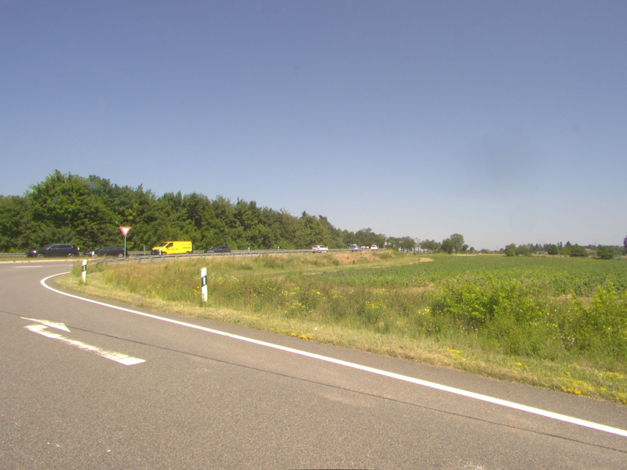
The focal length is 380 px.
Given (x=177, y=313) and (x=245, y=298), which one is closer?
(x=177, y=313)

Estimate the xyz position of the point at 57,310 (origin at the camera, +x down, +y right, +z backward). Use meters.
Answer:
(1.73, -6.03, -9.36)

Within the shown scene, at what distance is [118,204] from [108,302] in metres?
50.6

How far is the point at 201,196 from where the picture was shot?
6795 cm

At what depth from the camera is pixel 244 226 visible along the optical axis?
73.1 metres

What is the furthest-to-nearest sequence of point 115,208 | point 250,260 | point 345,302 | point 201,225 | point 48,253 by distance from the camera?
point 201,225
point 115,208
point 250,260
point 48,253
point 345,302

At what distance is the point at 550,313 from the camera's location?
26.9 feet

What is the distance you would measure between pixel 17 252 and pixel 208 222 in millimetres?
29603

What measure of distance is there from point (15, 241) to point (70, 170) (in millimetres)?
10246

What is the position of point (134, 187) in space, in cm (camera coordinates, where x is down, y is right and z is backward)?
(-681, -2667, -5889)

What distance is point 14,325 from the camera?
7.48 metres

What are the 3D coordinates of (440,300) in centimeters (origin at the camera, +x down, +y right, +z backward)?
(158, 316, -939)

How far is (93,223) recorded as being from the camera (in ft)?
163

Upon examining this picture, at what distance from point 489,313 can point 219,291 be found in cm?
944

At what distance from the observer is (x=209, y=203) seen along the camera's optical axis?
228 ft

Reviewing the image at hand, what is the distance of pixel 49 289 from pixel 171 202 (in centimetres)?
5138

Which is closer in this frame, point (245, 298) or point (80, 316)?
point (80, 316)

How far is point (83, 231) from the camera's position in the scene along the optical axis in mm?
50750

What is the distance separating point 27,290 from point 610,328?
1696 centimetres

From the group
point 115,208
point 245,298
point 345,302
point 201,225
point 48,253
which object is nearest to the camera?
point 345,302

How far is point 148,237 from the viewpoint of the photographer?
55249 millimetres

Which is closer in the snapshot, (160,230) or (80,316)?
(80,316)

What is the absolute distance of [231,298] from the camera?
13.5m
